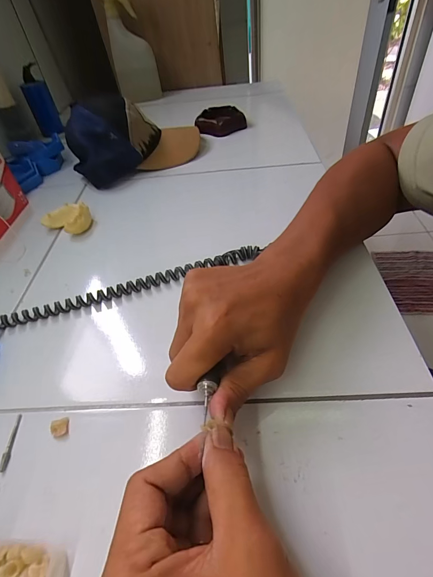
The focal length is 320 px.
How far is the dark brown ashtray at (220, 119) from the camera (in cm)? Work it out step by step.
Opposite edges: (194, 125), (246, 120)
Actual size: about 10.9 cm
Size in pixels = sqrt((246 - 194)^2 + (125 - 120)^2) = 52 px
Depth = focal length * actual size / size in pixels = 320 * 10.9 / 52 = 67.1 cm
